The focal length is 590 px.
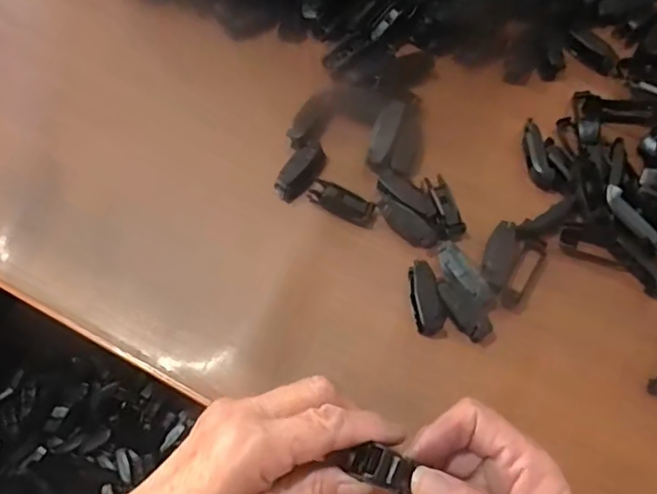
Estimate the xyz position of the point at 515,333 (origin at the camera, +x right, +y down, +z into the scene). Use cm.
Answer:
(13.0, 6.0, 40.7)

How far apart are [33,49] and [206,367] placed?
1.005ft

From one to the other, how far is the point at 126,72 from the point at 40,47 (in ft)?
0.24

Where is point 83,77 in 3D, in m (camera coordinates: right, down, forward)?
(-0.200, -0.138, 0.478)

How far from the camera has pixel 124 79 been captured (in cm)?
48.2

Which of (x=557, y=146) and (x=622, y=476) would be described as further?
(x=557, y=146)

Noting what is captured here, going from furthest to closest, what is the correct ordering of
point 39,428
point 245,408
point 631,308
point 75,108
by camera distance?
1. point 39,428
2. point 75,108
3. point 631,308
4. point 245,408

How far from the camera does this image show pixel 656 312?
0.41m

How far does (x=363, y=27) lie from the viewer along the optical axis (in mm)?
479

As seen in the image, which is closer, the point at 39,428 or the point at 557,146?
the point at 557,146

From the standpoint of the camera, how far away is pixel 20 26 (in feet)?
1.62

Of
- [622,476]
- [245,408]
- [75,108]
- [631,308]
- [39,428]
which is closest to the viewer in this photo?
[245,408]

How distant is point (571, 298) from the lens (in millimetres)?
419

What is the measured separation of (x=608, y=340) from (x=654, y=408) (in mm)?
51

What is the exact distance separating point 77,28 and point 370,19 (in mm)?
248

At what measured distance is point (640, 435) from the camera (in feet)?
1.26

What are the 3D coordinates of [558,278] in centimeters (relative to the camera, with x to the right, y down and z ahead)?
(16.5, 2.3, 42.2)

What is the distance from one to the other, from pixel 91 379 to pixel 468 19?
0.77 m

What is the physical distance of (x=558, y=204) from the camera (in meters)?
0.42

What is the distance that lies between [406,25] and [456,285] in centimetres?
22.3

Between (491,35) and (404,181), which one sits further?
(491,35)

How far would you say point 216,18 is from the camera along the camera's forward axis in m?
0.49

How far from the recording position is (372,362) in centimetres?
38.4
